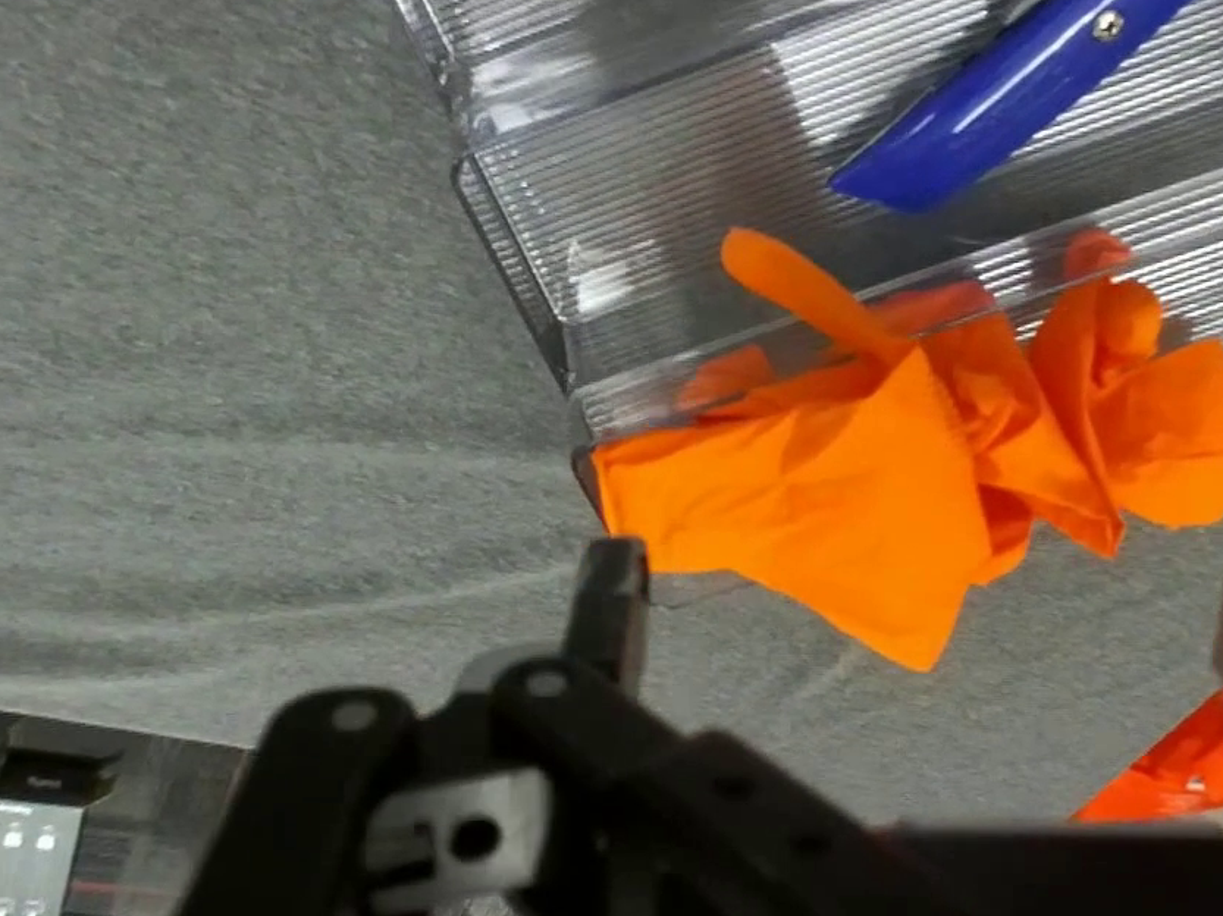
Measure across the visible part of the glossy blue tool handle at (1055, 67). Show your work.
Real size ≈ 2.8 cm
Endpoints: (1016, 21), (1081, 97)
Size in pixels = √((1081 − 1016)² + (97 − 21)²) = 100 px
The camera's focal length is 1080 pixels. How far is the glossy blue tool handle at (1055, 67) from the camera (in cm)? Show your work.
Distance = focal length × real size ÷ size in pixels = 1080 × 2.8 ÷ 100 = 30.2 cm
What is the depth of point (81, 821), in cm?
169.9
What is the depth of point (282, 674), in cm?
49.2
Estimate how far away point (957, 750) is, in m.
0.607
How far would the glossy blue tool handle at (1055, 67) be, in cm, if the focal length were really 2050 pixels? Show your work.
Distance = focal length × real size ÷ size in pixels = 2050 × 2.8 ÷ 100 = 57.4 cm
